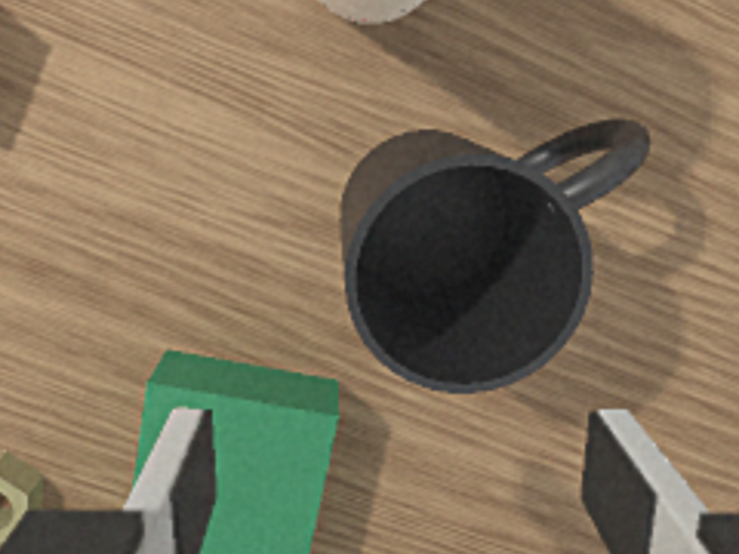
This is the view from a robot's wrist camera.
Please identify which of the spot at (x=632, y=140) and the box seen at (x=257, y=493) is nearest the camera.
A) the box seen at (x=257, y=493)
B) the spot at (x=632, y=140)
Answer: B
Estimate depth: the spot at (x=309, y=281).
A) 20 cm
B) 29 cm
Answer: B
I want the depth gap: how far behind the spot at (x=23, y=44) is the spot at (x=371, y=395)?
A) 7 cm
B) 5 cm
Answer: B
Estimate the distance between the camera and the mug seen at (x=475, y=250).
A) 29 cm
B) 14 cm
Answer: A
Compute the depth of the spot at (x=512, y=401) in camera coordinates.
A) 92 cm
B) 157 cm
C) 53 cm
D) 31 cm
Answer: D
